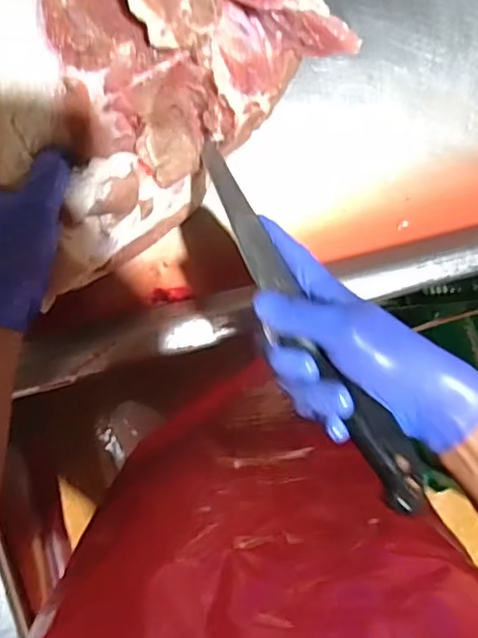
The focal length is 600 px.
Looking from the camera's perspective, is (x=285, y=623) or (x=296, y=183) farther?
(x=296, y=183)

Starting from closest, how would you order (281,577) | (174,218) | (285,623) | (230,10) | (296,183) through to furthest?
(285,623), (281,577), (230,10), (174,218), (296,183)

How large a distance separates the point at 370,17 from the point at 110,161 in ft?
1.076

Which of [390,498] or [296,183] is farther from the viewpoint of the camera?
[296,183]

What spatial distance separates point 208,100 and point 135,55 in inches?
2.38

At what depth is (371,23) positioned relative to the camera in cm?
57.4

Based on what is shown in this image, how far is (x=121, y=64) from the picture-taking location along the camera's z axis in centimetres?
40.3

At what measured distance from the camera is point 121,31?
0.398m

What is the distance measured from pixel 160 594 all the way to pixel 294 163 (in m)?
0.398

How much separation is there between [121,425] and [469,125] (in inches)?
38.49

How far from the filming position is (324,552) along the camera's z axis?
0.326 meters

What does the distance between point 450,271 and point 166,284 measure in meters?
0.267

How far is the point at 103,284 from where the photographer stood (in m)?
0.607

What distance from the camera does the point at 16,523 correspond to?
89.3 cm

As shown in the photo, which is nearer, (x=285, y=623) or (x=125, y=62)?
(x=285, y=623)

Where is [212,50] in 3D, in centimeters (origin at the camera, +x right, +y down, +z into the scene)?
(-1.9, -19.3, 41.9)

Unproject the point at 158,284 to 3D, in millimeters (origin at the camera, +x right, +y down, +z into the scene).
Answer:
(-73, -32, 553)

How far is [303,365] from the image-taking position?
0.378 meters

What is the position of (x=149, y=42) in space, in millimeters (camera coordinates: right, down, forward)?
(-61, -188, 398)

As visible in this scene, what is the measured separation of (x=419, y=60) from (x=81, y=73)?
35.2 cm

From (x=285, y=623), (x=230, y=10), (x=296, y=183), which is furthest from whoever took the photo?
(x=296, y=183)

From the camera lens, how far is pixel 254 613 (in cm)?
27.1

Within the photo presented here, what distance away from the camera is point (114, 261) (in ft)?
1.625
